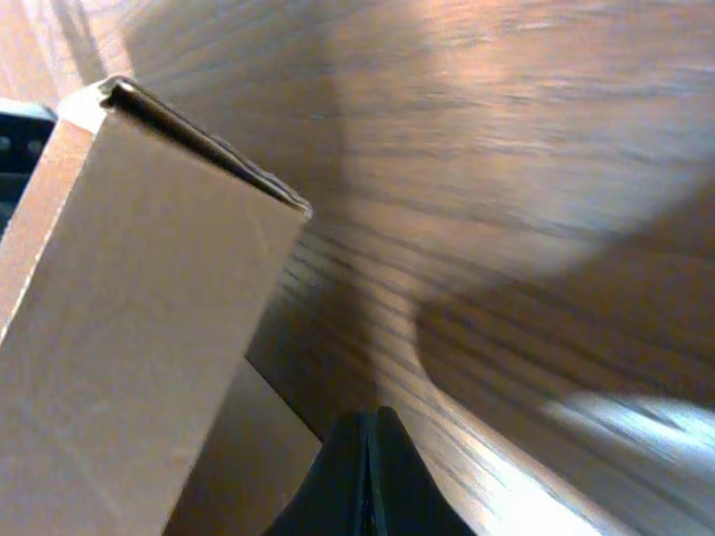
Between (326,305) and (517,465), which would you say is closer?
(517,465)

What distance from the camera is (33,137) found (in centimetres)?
31.6

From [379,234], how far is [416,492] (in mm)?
50

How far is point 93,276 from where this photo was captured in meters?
0.075

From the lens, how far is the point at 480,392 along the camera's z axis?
0.086 metres

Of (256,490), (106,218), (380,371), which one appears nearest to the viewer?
(106,218)

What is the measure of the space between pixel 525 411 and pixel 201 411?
60 mm

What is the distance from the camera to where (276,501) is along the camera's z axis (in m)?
0.169

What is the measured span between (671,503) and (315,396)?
0.413 feet

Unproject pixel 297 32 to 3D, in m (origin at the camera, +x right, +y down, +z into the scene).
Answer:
(-0.012, -0.046, 0.094)

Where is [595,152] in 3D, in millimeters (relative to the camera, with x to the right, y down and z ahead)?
(26, -13, 51)

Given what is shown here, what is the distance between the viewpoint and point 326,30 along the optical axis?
0.085 m

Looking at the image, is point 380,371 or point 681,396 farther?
point 380,371

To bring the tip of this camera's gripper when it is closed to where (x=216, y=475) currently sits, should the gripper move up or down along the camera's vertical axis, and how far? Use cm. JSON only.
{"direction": "down", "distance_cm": 4.3}

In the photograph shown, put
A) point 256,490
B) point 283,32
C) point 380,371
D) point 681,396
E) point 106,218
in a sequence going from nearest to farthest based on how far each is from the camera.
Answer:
point 681,396
point 106,218
point 283,32
point 380,371
point 256,490

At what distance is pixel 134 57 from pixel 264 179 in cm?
17.3

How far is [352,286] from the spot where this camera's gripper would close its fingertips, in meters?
0.036

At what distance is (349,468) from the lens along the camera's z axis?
2.67 inches

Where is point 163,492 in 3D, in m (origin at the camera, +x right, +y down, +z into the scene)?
(-0.037, 0.043, 0.093)

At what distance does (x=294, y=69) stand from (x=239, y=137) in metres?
0.047

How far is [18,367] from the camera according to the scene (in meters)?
0.072

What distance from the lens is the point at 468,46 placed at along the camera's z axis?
6.1 cm

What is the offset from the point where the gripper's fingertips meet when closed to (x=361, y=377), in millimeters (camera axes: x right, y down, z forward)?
(-1, -5, 35)

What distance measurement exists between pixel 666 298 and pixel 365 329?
0.074m

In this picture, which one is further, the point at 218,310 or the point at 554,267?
the point at 218,310

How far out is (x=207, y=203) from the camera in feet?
0.270

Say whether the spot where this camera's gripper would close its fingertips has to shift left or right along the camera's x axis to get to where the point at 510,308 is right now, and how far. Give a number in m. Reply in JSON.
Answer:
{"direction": "right", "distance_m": 0.020}
